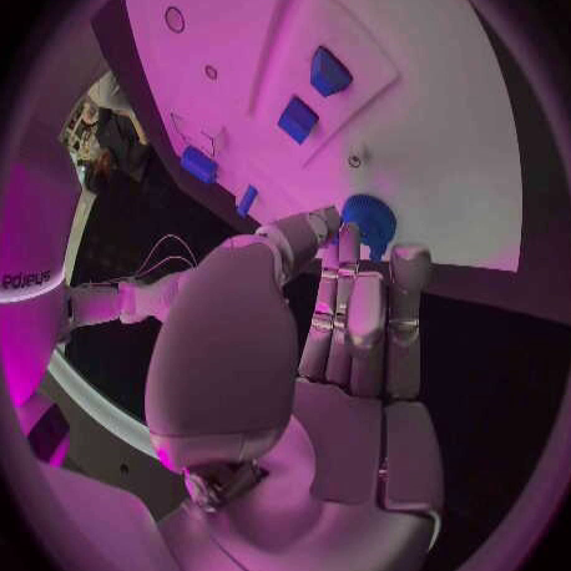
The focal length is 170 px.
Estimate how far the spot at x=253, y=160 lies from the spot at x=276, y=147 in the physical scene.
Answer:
About 5.1 cm.
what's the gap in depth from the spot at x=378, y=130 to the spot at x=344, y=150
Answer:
Estimated 3.1 cm.
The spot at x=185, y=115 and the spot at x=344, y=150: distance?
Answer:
My estimate is 18.4 cm.
